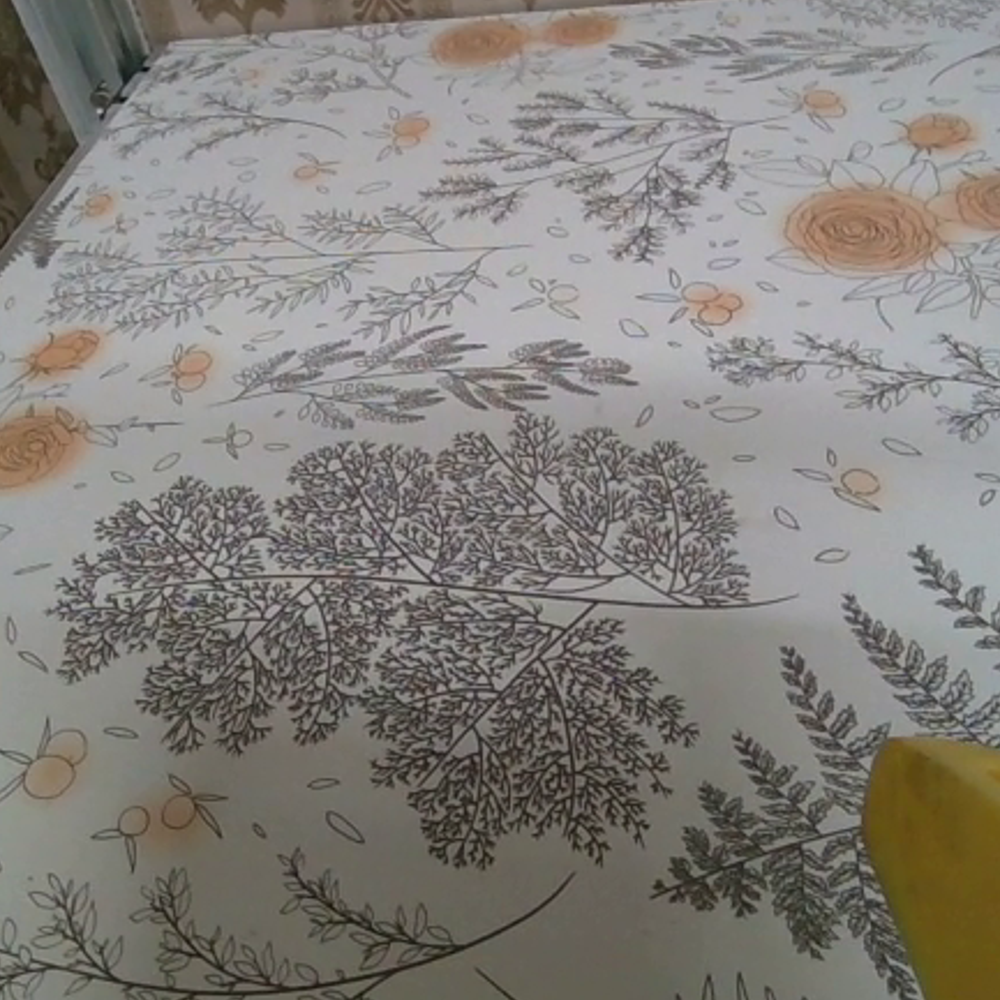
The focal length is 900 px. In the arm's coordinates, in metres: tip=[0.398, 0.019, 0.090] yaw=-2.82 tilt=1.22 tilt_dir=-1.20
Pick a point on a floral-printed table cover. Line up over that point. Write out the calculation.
Floral-printed table cover: pixel (428, 534)
Going straight down, the gripper lands at: (481, 975)
Offset right in the image ≈ -0.006 m
Offset up in the image ≈ 0.090 m
Image right, in the arm's axes = (cos(yaw), sin(yaw)) = (cos(-2.82), sin(-2.82)) = (-0.949, -0.316)
Image up, in the arm's axes = (-sin(yaw), cos(yaw)) = (0.316, -0.949)
Move = offset right · image right + offset up · image up = -0.006 · (-0.949, -0.316) + 0.090 · (0.316, -0.949) = (0.034, -0.084) m
New position = tip + move = (0.398, 0.019) + (0.034, -0.084) = (0.432, -0.065) m
Distance to move = √(0.034² + (-0.084)²) = 0.091 m
Lined up to begin with (within 0.02 m)? 0.091 ≥ 0.02, so no
